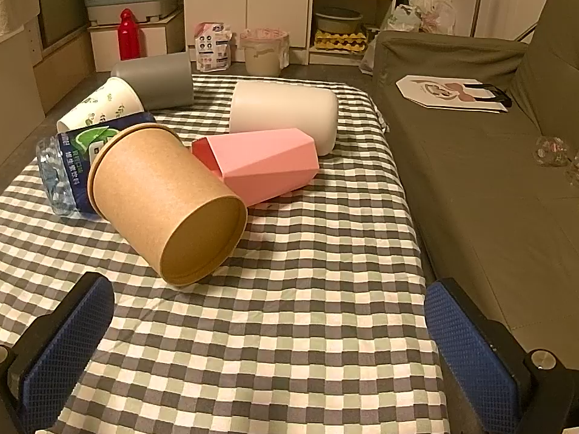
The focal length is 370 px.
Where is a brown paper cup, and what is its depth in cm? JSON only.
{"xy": [174, 211], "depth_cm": 21.0}
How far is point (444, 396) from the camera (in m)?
0.177
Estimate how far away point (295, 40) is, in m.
2.001
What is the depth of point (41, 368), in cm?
6.1
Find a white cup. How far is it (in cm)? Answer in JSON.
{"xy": [114, 99], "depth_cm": 36.3}
